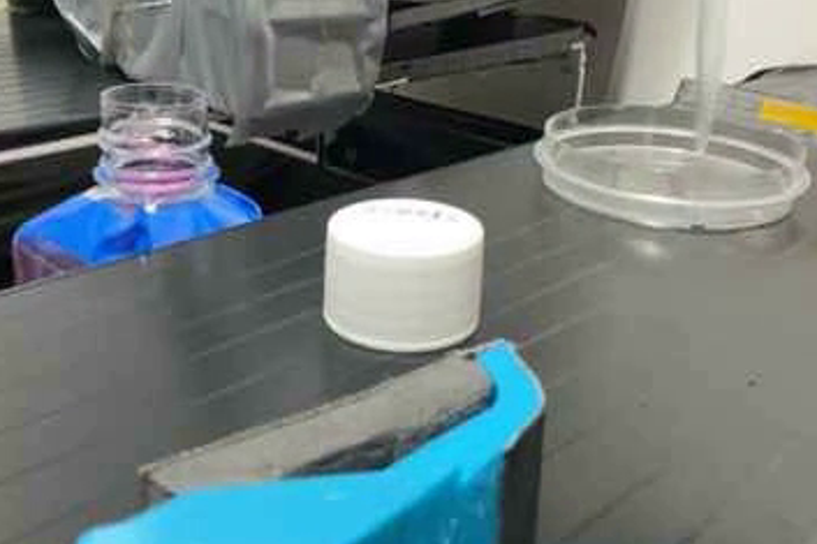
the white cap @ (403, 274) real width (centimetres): 3.9
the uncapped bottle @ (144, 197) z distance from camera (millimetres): 315
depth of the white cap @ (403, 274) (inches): 9.2
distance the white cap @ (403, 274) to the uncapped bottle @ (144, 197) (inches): 4.6
